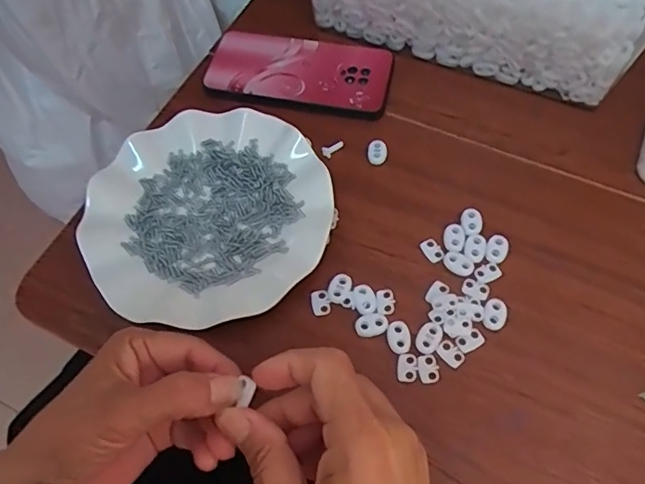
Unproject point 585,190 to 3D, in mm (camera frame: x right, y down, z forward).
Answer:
(208, -40, 410)

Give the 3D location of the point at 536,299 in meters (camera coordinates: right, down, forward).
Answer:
(0.152, 0.041, 0.369)

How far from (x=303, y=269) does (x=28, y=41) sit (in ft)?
1.649

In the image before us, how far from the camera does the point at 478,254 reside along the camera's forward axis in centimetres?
38.5

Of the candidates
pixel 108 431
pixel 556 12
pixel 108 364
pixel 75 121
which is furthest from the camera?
pixel 75 121

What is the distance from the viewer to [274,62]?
478 millimetres

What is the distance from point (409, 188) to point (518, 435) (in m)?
0.197

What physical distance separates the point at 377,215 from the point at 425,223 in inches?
1.49

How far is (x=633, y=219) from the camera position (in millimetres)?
399

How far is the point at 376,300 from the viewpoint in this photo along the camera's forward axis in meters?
0.371

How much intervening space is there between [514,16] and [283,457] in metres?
0.362

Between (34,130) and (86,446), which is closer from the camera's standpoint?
(86,446)

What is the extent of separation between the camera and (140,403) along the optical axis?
0.244 meters

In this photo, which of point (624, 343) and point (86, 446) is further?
point (624, 343)

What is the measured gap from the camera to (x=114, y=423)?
0.787ft

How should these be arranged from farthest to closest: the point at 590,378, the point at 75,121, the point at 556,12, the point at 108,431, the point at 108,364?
the point at 75,121, the point at 556,12, the point at 590,378, the point at 108,364, the point at 108,431

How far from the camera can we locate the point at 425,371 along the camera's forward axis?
348 mm

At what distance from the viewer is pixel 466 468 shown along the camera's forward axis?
12.61 inches

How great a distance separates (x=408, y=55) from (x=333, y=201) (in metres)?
0.186

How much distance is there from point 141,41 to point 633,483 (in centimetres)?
70.5

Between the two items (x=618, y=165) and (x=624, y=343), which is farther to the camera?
(x=618, y=165)

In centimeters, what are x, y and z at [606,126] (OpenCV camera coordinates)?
(24.0, -9.8, 43.8)

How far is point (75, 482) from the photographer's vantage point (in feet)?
0.823
